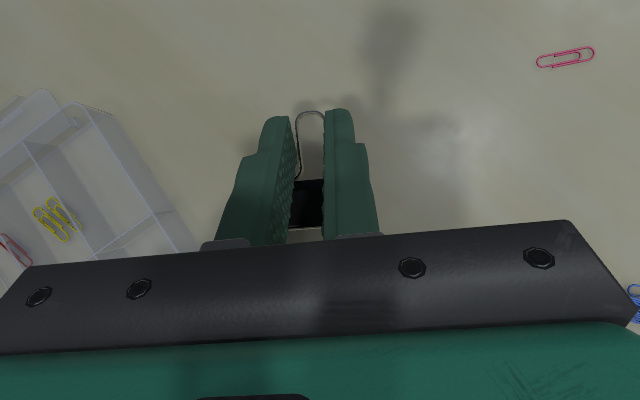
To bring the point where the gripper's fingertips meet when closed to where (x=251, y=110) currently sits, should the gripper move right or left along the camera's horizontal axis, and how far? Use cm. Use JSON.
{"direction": "left", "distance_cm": 3.5}

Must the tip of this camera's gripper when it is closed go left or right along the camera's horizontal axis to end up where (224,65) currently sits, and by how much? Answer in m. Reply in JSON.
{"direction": "left", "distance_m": 0.051}

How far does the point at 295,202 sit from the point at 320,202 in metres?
0.01

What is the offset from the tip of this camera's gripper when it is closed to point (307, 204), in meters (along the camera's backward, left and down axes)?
(0.008, 0.001, 0.031)

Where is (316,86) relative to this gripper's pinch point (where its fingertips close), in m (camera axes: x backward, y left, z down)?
(-0.046, -0.002, -0.035)

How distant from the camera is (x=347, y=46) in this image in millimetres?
193

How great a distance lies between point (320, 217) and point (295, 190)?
1.7 cm

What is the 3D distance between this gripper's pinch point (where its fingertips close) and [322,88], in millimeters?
57

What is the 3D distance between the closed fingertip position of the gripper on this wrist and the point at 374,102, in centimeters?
6.0

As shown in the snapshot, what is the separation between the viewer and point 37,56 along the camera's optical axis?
0.697ft

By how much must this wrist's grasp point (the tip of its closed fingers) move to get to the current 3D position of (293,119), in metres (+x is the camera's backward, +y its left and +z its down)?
(-0.048, 0.011, -0.017)

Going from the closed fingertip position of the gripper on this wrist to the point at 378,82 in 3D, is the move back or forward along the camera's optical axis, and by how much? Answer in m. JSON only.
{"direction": "forward", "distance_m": 0.042}

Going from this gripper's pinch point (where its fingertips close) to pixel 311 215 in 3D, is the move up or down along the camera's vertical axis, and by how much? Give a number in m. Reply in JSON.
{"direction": "down", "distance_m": 0.035}

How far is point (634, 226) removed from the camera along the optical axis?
18.1 centimetres

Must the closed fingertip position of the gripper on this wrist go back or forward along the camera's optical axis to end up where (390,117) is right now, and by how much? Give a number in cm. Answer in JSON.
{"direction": "forward", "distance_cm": 4.2}

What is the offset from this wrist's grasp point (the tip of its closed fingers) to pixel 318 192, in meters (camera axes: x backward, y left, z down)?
(0.008, -0.004, 0.026)

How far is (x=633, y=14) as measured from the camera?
17.8 cm

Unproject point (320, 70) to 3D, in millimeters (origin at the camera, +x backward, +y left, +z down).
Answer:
(-195, 0, -73)

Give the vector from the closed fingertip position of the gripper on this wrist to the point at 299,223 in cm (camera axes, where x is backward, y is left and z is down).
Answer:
(0.8, 0.4, 3.8)

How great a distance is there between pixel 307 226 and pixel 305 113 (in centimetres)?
5.0
